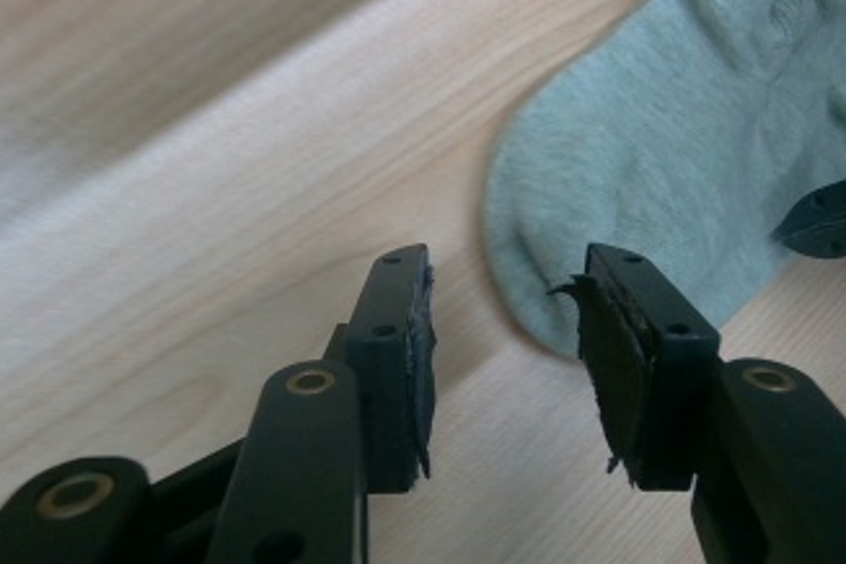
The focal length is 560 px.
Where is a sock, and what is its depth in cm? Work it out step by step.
Location: (710, 115)
Edges: (609, 37), (783, 214)
Size in the image = √((783 - 609)² + (214 - 37)²) = 248 px
True size ≈ 6.9 cm
Distance = focal length · true size / size in the image = 560 · 6.9 / 248 = 15.6 cm
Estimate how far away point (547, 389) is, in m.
0.14
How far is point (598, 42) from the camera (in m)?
0.15
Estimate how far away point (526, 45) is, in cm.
14.2
